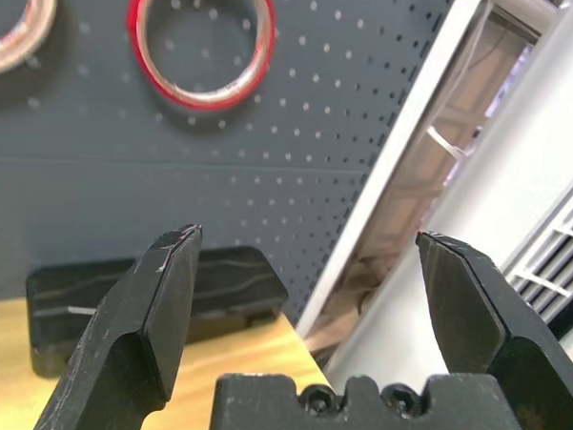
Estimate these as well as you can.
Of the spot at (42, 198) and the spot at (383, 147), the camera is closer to the spot at (42, 198).
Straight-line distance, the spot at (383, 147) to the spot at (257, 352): 0.242 metres.
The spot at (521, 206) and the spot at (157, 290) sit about 0.468 metres from each other.
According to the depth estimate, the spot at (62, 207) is 0.263 metres from the camera.
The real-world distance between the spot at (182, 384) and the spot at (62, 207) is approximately 0.154 metres.
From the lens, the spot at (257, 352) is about 0.322 metres away.
